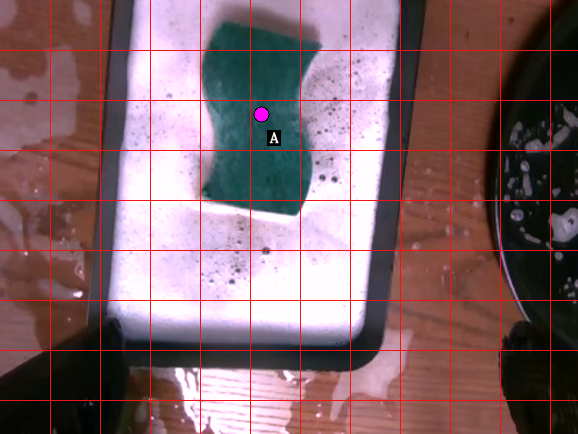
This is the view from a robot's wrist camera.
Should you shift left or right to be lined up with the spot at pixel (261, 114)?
Left

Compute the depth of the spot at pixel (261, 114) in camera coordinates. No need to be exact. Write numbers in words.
Two hundred ninety-two millimetres

